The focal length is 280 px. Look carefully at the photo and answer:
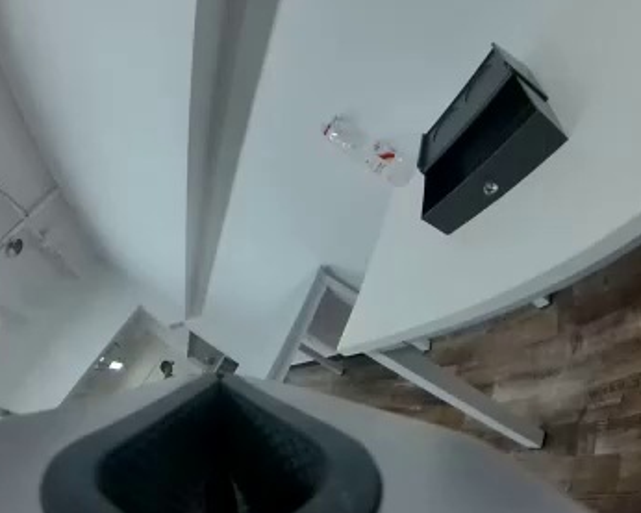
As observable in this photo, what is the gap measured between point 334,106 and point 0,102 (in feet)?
7.188

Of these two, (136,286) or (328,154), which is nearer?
(328,154)

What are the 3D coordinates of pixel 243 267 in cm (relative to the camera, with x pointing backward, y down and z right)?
(-175.1, 7.5, -48.4)

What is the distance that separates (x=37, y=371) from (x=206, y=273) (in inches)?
105.66

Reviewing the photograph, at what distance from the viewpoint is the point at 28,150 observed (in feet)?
4.263

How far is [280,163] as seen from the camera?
40.74 inches

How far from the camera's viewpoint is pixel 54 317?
2360 millimetres

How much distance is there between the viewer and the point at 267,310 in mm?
2094

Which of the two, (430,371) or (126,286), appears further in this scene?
(126,286)

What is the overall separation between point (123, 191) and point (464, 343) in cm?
200.8

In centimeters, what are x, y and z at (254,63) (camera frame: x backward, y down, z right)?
(-74.8, -60.0, -16.7)

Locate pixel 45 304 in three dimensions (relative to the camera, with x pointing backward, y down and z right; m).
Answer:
(-2.327, 0.684, -3.306)

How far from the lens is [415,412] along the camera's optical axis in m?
1.323

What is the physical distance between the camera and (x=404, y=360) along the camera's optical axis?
2.027ft

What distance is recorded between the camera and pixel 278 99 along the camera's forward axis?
0.828m

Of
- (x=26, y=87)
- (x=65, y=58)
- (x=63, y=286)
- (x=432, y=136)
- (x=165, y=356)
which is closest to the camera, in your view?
(x=432, y=136)

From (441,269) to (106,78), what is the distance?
125.7 cm

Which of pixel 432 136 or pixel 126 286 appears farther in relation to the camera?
pixel 126 286

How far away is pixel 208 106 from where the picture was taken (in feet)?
2.842

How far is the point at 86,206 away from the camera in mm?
1812

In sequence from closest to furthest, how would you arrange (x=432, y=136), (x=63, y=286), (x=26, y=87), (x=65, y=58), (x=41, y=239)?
(x=432, y=136) < (x=65, y=58) < (x=26, y=87) < (x=41, y=239) < (x=63, y=286)

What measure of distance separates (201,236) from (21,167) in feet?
5.557

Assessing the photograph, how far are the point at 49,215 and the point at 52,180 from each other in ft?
1.299
